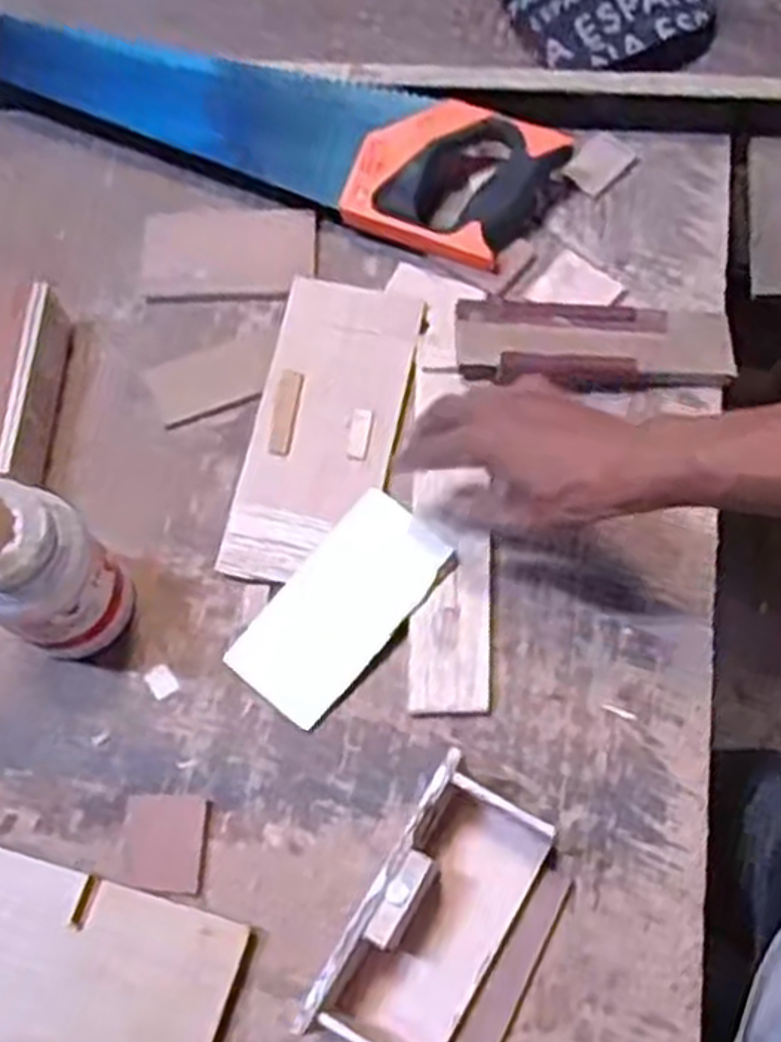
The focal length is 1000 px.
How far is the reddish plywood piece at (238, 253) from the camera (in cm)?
76.6
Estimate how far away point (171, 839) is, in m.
0.63
